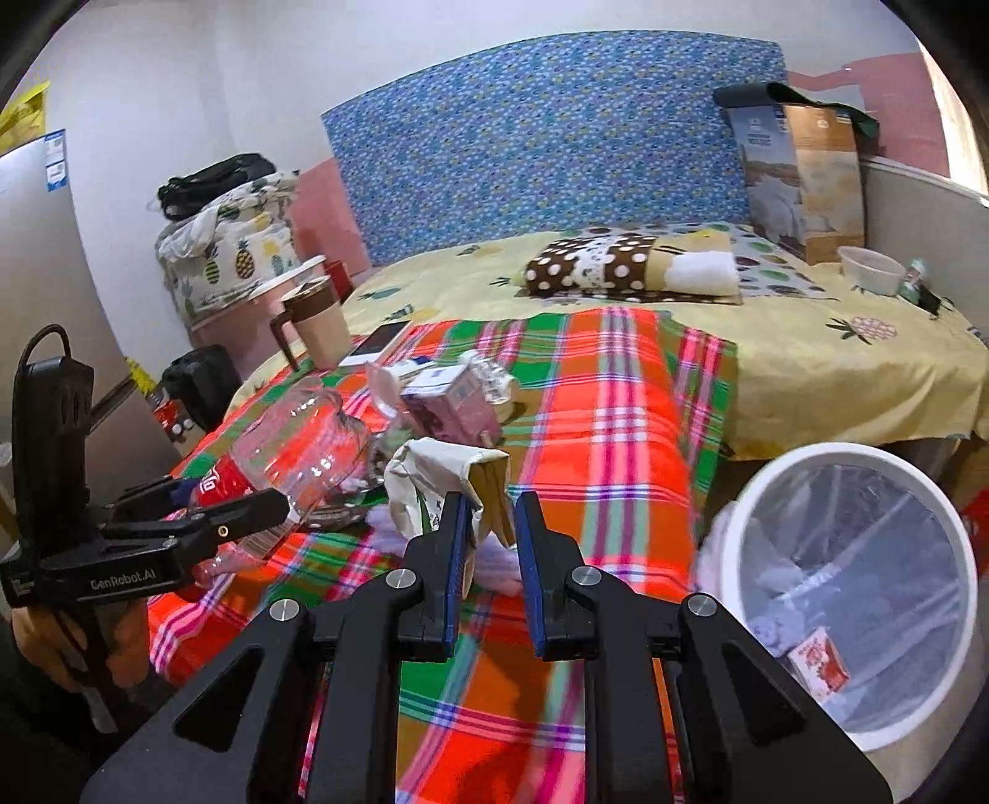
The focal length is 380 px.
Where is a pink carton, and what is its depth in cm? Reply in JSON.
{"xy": [448, 403], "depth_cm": 27.2}
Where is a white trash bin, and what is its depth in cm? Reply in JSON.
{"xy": [798, 540], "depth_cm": 24.8}
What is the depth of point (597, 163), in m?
1.133
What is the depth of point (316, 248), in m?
1.574
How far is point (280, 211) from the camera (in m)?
1.100
